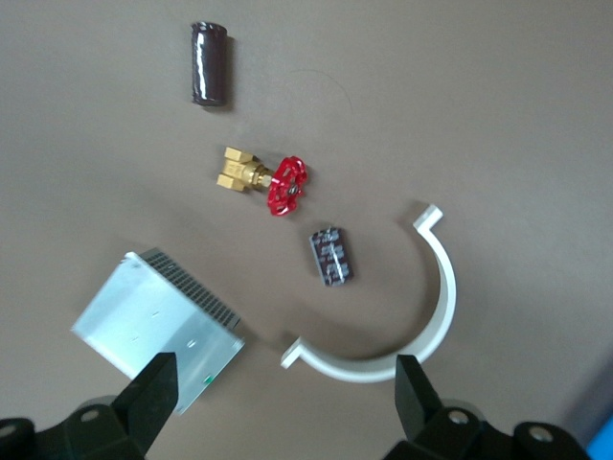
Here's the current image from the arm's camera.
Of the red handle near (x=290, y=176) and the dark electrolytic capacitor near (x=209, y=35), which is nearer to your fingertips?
The red handle.

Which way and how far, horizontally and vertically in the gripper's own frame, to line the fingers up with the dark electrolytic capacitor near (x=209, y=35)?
Left: 2.8 inches, then up: 8.2 inches.

